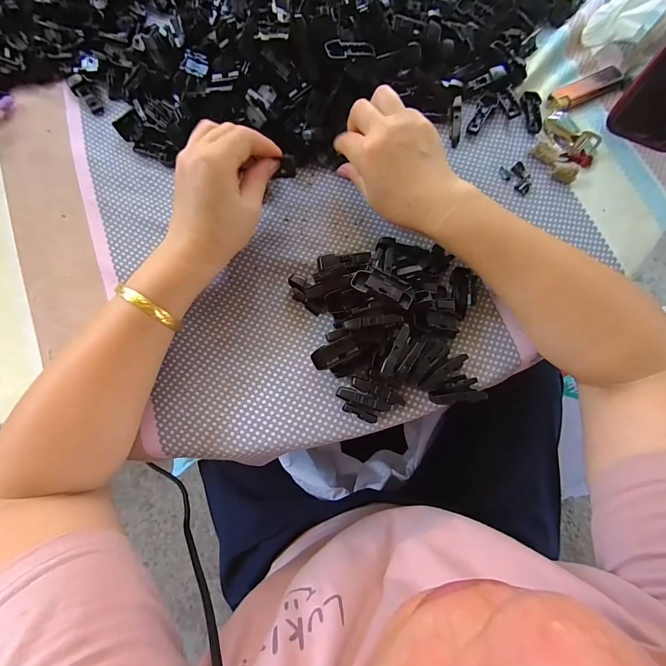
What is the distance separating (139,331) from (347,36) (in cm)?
31.4

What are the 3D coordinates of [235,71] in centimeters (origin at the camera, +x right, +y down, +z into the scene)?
(-8.5, -22.8, 29.1)

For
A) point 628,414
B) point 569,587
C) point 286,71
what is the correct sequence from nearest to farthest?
point 569,587
point 628,414
point 286,71

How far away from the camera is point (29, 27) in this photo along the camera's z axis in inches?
13.42

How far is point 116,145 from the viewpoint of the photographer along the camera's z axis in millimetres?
334

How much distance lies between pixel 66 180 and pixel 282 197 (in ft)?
0.688

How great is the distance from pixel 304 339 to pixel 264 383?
0.051m

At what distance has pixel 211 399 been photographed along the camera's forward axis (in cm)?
28.0

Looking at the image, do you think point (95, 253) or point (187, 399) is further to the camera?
point (95, 253)

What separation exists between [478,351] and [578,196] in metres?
0.190

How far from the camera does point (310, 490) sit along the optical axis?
0.484 m

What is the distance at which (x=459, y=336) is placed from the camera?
293mm

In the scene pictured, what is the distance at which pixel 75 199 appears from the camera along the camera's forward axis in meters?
0.319

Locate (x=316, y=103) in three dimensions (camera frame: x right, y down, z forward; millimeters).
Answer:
(-16, -219, 318)

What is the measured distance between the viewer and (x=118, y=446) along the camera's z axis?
253 mm

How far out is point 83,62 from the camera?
33.7 cm

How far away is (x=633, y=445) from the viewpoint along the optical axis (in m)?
0.224

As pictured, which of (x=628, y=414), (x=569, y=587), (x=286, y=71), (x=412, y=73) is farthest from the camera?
(x=412, y=73)

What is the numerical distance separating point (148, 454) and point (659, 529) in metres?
0.351

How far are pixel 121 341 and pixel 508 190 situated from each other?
1.185 ft

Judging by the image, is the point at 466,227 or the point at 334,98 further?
the point at 334,98

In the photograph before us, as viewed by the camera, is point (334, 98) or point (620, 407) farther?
point (334, 98)

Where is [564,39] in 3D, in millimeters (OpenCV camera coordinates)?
(247, -313, 357)
